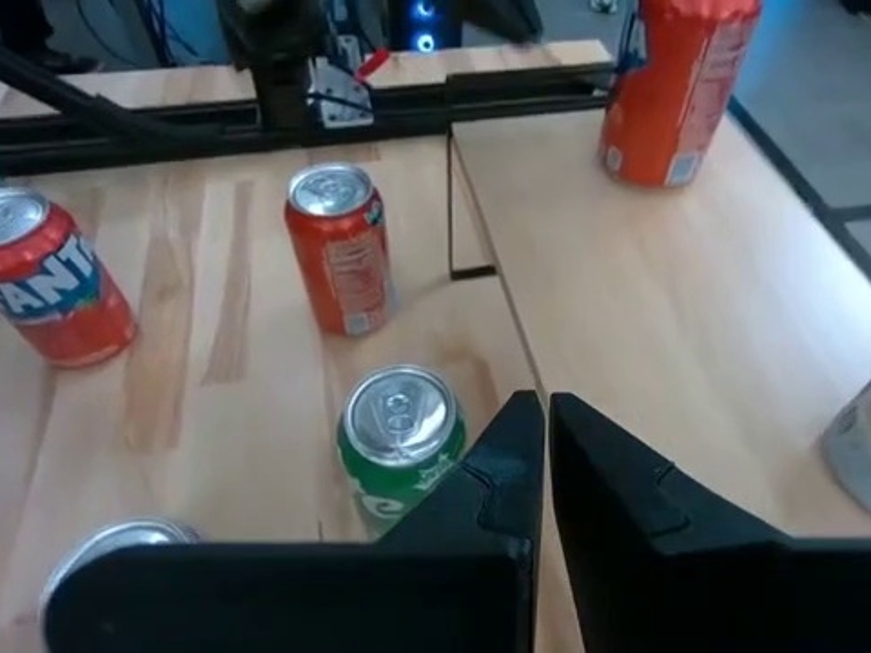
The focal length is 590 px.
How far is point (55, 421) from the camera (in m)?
0.40
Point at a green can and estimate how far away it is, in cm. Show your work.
Position in the image: (401, 423)
Edge pixels: (351, 481), (446, 386)
Apparent span = √((446 - 351)² + (481 - 386)²) = 134 px
Actual span ≈ 6.3 cm
Distance = focal length × actual span / apparent span = 590 × 6.3 / 134 = 27.7 cm
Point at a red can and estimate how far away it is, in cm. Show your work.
Position in the image: (22, 251)
Edge pixels: (2, 313), (82, 237)
Apparent span = √((82 - 2)² + (313 - 237)²) = 110 px
Actual span ≈ 6.7 cm
Distance = focal length × actual span / apparent span = 590 × 6.7 / 110 = 35.9 cm
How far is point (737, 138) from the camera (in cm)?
40.4
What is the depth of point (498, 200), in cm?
34.8
